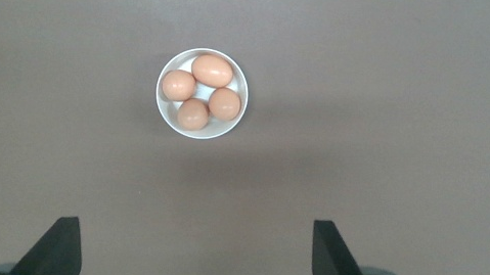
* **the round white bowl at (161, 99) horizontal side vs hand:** left
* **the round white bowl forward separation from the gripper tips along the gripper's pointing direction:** 0.361 meters
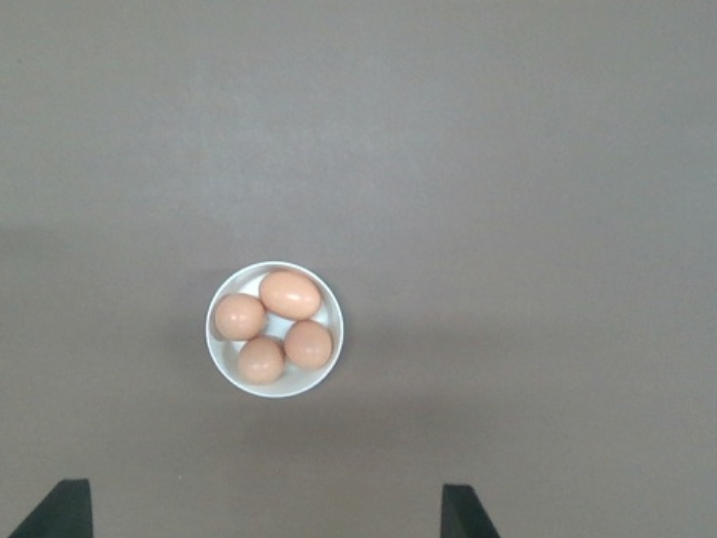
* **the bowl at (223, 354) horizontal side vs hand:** left
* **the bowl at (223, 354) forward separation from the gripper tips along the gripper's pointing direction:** 0.363 meters
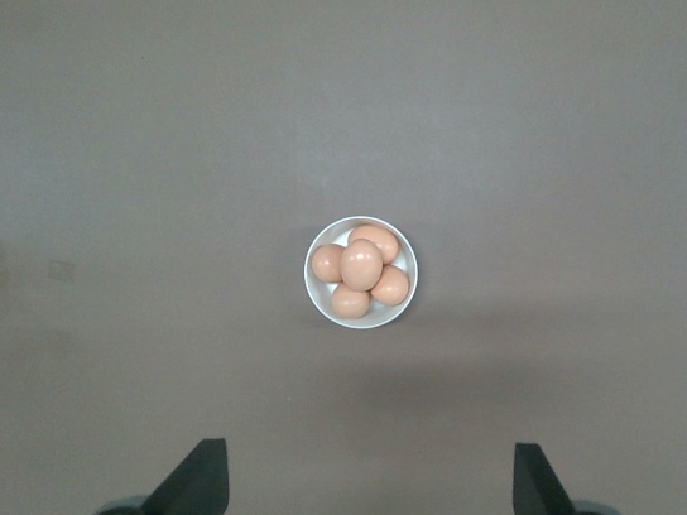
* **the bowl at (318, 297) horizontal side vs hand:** left
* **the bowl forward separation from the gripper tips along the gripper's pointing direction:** 0.365 meters
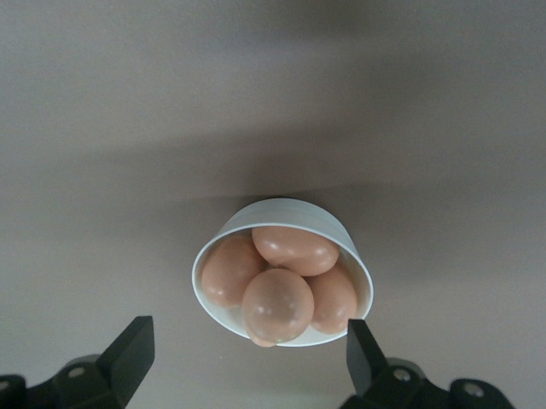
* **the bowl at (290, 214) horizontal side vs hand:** right
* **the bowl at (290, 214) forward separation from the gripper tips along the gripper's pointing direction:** 0.039 meters
